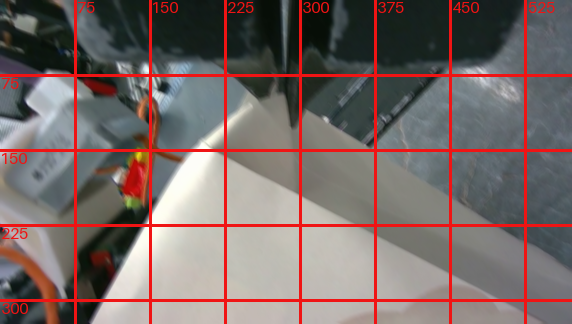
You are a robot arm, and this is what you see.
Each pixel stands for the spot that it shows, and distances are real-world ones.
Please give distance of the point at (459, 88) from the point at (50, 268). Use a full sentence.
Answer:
The real-world distance between the point at (459, 88) and the point at (50, 268) is approximately 333mm.
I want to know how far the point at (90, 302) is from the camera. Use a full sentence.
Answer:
Relative to the camera, the point at (90, 302) sits at a depth of 116mm.
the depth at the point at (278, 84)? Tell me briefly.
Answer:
The point at (278, 84) sits 88mm from the camera.
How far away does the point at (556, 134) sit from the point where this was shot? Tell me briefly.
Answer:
The camera is separated from the point at (556, 134) by 230mm.
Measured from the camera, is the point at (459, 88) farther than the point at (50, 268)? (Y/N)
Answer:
Y.
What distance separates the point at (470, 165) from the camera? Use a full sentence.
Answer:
The z-distance from the camera to the point at (470, 165) is 267mm.
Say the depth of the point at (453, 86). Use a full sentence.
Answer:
The estimated depth of the point at (453, 86) from the camera is 288mm.
